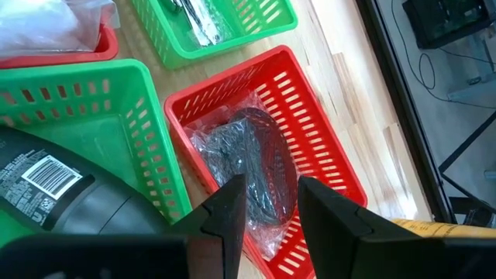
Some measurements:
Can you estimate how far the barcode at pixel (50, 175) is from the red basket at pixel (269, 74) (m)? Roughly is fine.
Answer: roughly 0.17 m
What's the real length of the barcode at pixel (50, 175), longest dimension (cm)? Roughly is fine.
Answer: roughly 2 cm
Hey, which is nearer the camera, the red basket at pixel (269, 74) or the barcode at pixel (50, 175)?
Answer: the barcode
